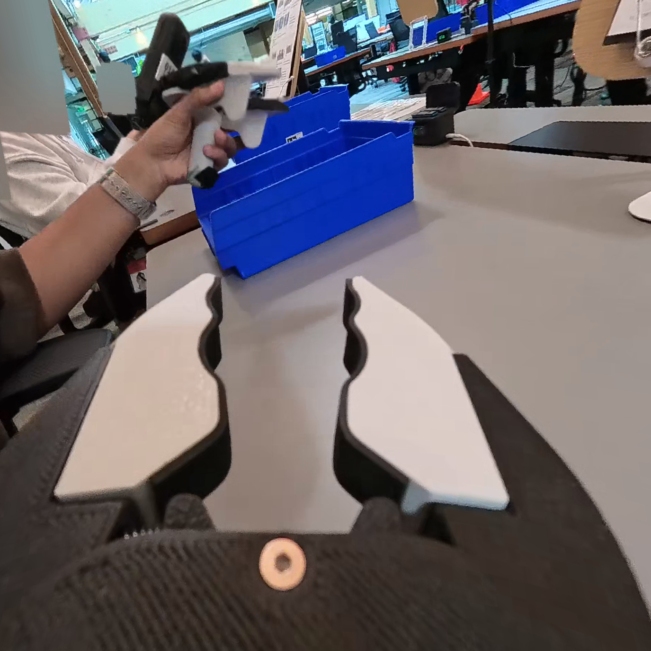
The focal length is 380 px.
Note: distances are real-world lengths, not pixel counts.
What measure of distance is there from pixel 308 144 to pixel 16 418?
23.02 inches

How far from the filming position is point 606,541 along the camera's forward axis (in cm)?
6.5

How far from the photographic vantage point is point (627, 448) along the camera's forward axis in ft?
0.713

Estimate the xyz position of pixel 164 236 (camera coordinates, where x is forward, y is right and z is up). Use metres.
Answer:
(0.737, -0.333, 0.185)

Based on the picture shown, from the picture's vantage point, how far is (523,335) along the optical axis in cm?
29.4

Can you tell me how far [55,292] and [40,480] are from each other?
1.638ft

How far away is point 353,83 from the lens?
429.5 centimetres

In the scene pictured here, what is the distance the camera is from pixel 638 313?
11.22 inches

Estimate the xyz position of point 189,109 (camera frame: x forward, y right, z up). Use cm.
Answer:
(39.7, -15.5, 24.5)

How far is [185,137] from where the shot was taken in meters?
0.420

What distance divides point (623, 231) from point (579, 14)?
0.611ft

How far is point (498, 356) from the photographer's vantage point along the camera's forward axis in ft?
0.936

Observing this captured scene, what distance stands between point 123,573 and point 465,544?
0.048 metres

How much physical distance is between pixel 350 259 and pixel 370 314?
355 millimetres

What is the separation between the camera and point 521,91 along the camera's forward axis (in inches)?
92.49

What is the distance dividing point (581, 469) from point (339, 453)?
0.190 m

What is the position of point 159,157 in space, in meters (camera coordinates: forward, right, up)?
(0.423, -0.201, 0.203)

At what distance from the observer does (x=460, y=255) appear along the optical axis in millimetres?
398
